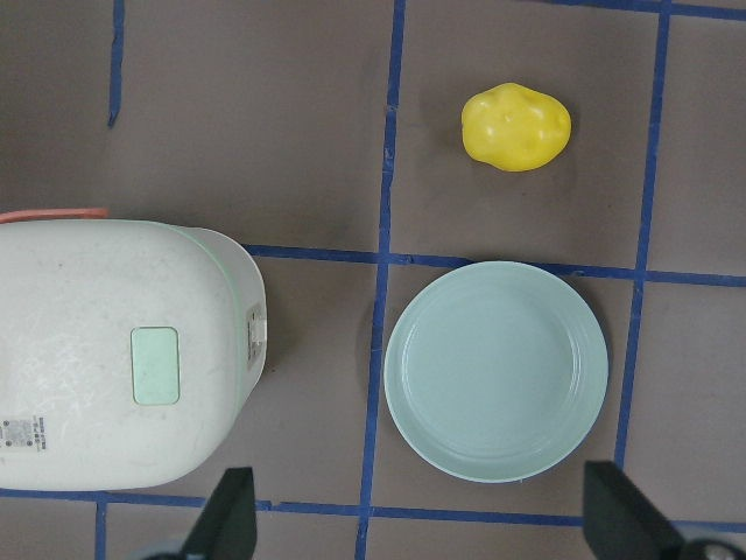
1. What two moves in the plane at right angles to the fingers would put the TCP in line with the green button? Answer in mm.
left 139, up 9
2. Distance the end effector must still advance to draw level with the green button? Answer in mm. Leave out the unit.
150
